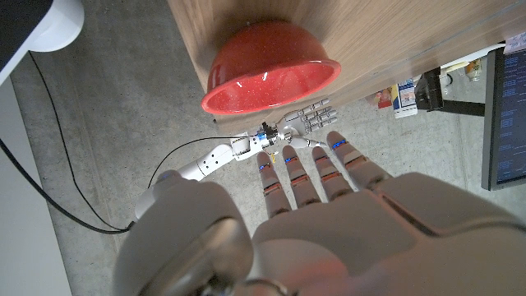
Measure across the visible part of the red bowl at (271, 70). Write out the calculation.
True span ≈ 11.0 cm
Opposite edges: (208, 81), (323, 50)
Span in the image = √((323 - 208)² + (81 - 50)²) = 119 px
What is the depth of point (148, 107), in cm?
96.9
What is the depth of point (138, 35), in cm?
93.6
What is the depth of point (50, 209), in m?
0.898
